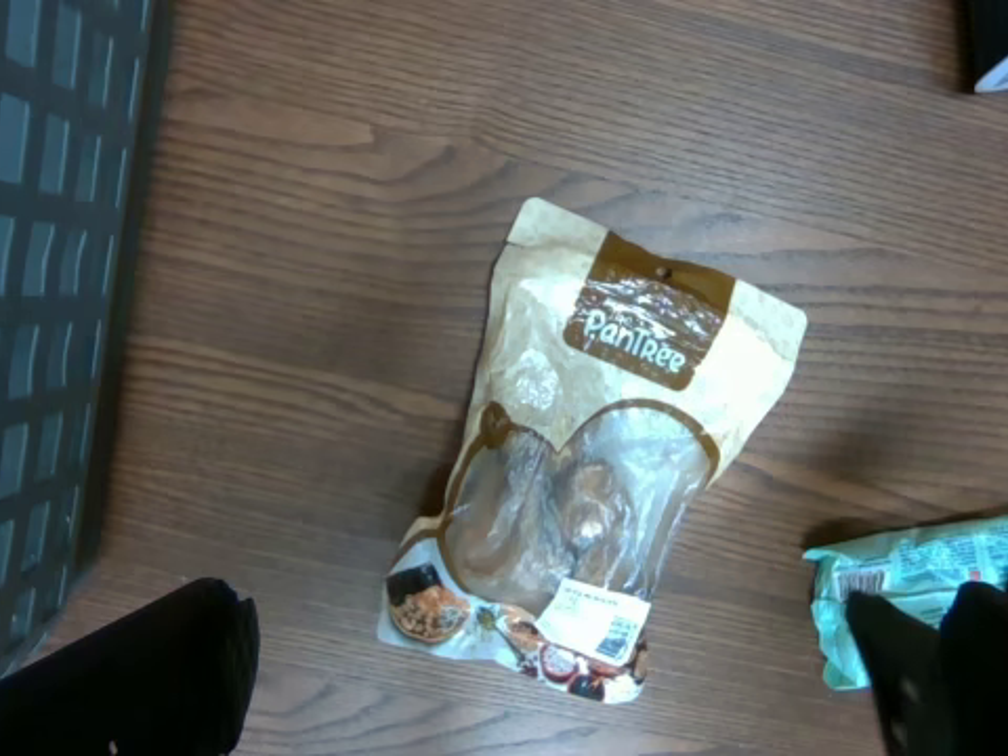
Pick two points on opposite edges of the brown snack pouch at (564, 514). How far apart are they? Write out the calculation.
True size ≈ 21.4 cm
Edge pixels: (504, 664), (667, 261)
Apparent size = √((667 - 504)² + (664 - 261)²) = 435 px
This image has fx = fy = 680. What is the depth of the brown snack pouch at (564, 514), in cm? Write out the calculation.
Distance from the camera = focal length · true size / apparent size = 680 · 21.4 / 435 = 33.5 cm
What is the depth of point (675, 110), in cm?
34.2
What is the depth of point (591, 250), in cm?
33.5
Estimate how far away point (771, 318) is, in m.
0.34
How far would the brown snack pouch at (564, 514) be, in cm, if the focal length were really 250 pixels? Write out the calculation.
Distance from the camera = focal length · true size / apparent size = 250 · 21.4 / 435 = 12.3 cm
